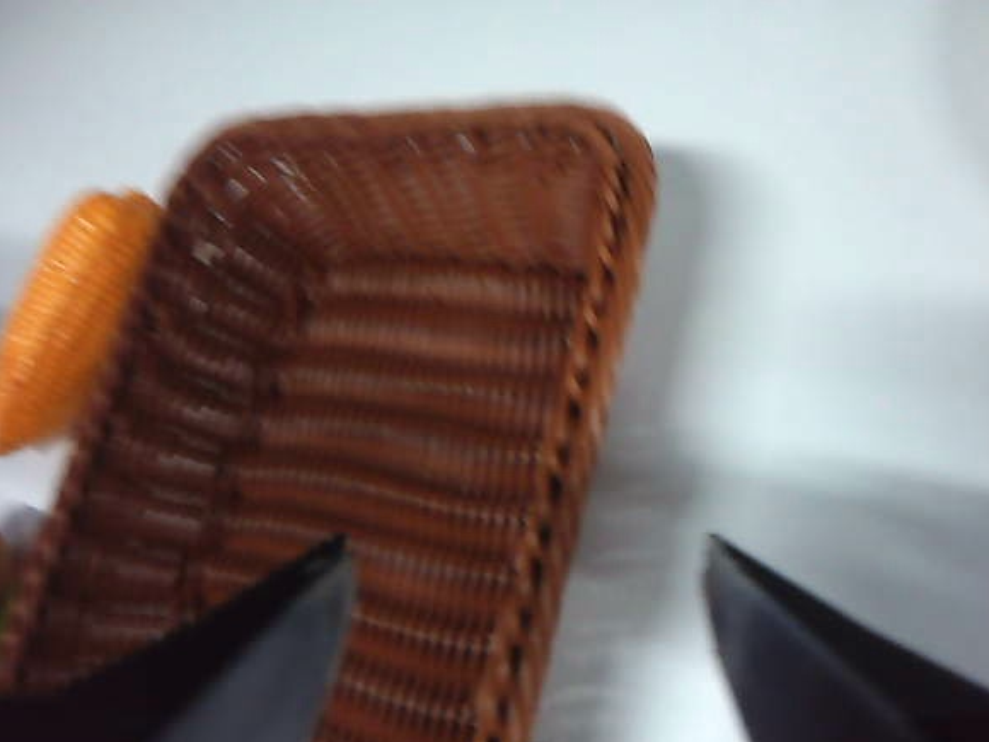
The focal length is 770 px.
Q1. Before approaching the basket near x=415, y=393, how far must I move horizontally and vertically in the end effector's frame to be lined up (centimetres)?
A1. left 4.4 centimeters; down 3.1 centimeters

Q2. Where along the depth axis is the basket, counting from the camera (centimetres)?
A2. 29.9 centimeters

